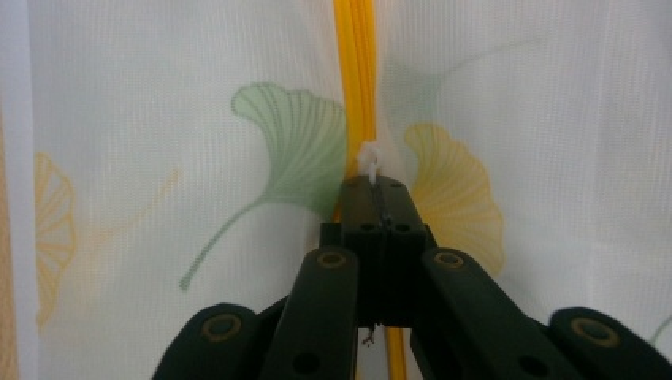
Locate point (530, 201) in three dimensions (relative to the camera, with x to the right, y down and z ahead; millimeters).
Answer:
(77, 5, 135)

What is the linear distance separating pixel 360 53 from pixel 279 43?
2.3 centimetres

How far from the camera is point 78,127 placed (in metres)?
0.11

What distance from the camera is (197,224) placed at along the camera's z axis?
9.5 cm

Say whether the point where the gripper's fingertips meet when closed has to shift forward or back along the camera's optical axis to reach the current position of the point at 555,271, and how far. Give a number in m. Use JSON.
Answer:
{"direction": "forward", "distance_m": 0.026}

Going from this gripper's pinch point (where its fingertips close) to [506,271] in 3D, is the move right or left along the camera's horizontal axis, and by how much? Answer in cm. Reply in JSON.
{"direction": "right", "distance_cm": 5.5}

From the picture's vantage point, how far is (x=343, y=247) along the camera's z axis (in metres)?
0.07

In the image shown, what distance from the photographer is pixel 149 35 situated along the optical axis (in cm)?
11.3

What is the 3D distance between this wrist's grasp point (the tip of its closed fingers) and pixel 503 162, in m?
0.05

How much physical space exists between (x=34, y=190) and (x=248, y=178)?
7.4 centimetres

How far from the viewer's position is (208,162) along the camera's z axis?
9.3 centimetres

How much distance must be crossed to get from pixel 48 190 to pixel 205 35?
7.1 cm

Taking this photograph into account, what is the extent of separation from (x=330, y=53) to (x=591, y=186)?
113 mm

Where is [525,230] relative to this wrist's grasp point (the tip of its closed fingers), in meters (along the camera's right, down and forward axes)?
(0.065, 0.009, 0.021)

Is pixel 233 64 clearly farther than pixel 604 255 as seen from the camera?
No

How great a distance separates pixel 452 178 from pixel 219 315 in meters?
0.08

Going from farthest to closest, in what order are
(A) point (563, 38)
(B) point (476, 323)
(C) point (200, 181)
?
(A) point (563, 38)
(C) point (200, 181)
(B) point (476, 323)

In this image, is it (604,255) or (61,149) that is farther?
(604,255)

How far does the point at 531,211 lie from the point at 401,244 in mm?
87

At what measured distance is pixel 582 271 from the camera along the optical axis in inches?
5.34

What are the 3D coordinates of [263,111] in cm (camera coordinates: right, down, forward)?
(-2.0, -2.1, 9.5)

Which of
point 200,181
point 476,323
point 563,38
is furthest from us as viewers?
point 563,38

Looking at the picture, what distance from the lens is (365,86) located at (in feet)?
0.33

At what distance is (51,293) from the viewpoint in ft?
0.37

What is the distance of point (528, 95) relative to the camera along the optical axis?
130mm

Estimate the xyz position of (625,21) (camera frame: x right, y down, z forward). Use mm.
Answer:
(107, -63, 127)

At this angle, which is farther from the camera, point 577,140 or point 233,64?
point 577,140
